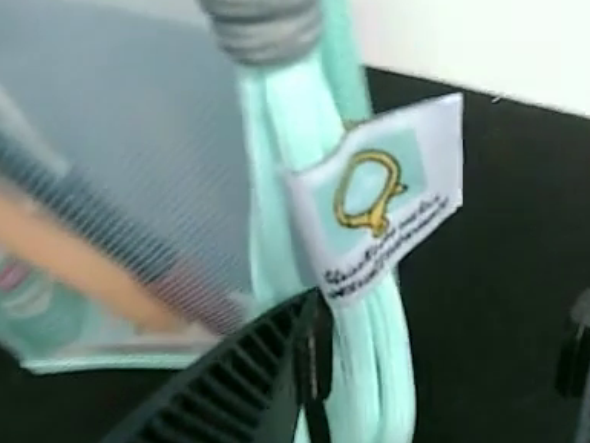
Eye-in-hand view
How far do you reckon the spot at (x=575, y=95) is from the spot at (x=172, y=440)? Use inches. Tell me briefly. 11.0 inches
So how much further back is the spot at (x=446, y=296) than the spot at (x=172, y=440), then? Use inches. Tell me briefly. Close to 7.5 inches.
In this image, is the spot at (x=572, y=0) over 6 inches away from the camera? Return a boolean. true
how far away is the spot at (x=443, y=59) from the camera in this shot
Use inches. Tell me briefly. Roughly 13.4 inches from the viewpoint.
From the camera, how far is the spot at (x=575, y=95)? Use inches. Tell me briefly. It's about 12.4 inches away.
